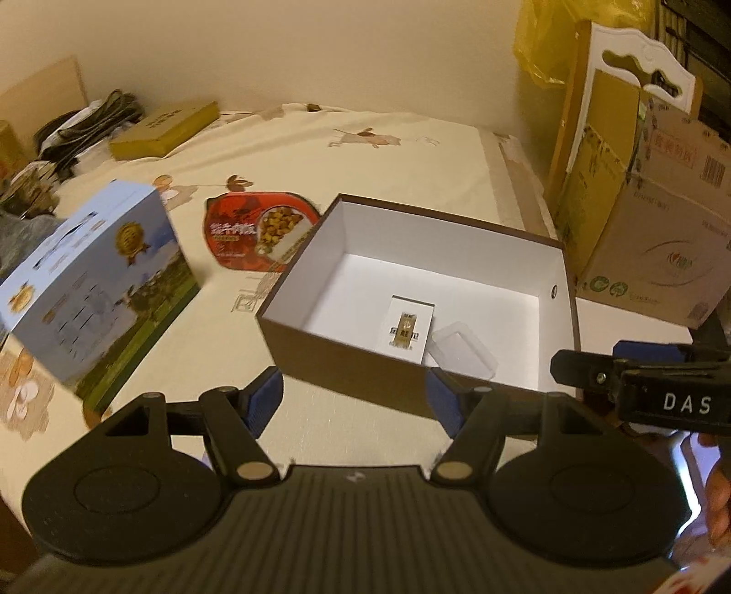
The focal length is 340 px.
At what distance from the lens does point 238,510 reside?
0.05 m

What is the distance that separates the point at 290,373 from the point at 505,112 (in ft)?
3.26

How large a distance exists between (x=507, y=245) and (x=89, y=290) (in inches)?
21.79

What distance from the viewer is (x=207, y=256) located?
57.9 centimetres

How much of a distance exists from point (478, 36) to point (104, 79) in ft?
5.29

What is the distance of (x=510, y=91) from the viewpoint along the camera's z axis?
83.8cm

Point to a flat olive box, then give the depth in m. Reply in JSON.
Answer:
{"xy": [165, 130], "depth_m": 0.910}

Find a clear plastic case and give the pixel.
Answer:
(464, 350)

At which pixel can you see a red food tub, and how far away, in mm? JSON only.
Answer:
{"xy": [258, 231], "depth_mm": 513}

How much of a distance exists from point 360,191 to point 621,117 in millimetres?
546

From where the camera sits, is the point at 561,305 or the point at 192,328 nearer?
the point at 561,305

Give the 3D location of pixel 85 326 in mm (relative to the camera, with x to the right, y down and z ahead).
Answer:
(-333, 45, 322)

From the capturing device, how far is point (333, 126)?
95.3 cm

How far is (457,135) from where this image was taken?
90.3cm

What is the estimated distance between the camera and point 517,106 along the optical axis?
2.837ft

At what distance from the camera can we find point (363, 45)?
2.838ft

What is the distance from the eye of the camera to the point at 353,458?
13.68 inches

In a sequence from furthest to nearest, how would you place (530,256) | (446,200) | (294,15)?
(294,15), (446,200), (530,256)

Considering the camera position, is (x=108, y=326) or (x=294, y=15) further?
(x=294, y=15)

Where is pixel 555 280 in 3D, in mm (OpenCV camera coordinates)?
(281, -14, 418)
